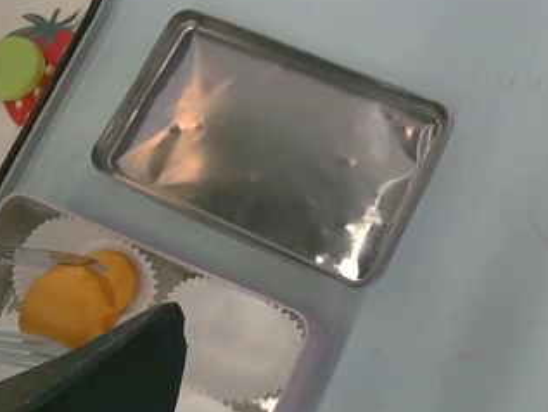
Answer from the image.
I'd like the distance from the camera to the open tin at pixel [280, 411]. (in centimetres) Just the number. 32.9
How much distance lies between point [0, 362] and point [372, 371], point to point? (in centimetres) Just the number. 19.7
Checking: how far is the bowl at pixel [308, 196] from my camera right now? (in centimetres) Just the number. Bowl not found
